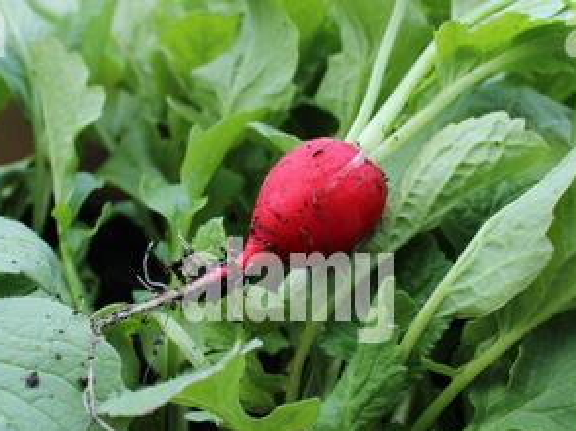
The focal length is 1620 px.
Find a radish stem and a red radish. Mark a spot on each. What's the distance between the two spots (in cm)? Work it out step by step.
Radish stem: at (396, 100), depth: about 34.7 cm
Red radish: at (300, 212), depth: about 32.7 cm
Offset across the image: about 3.3 cm
Depth offset = 34.7 - 32.7 = 2.0 cm
Total distance = sqrt(offset across the image^2 + depth offset^2) = sqrt(3.3^2 + 2.0^2) = 3.9 cm
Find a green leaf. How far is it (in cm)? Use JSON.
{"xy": [535, 212], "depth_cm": 30.2}
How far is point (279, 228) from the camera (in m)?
0.33
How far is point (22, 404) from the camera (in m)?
0.29
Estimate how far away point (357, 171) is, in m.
0.33
